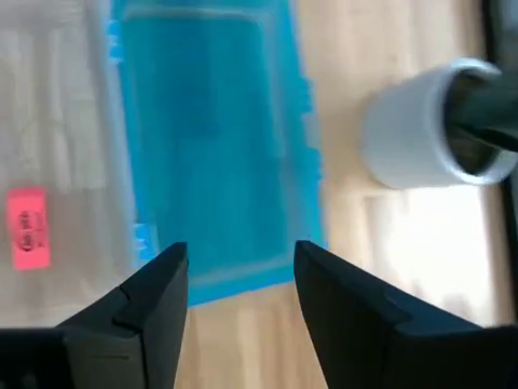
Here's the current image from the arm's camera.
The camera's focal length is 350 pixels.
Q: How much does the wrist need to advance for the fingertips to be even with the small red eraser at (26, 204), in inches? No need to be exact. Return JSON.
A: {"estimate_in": 4}
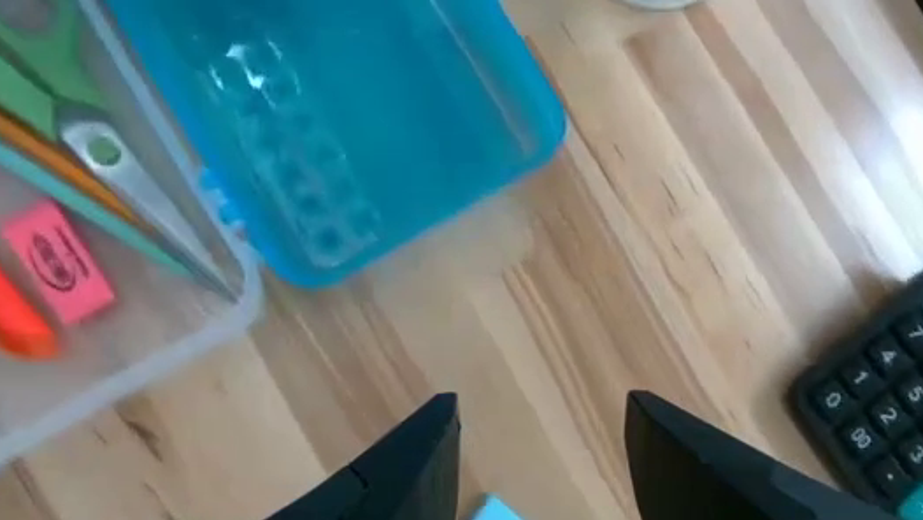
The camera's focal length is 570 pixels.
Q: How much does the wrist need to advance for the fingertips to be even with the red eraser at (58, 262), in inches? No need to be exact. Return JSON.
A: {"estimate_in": 4}
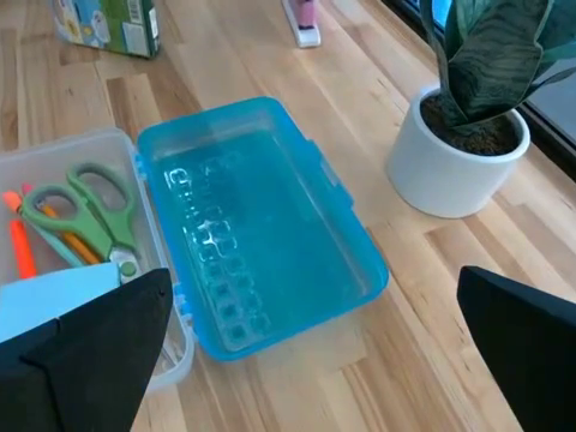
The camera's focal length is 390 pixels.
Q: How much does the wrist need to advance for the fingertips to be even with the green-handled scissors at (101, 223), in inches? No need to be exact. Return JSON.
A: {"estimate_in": 7}
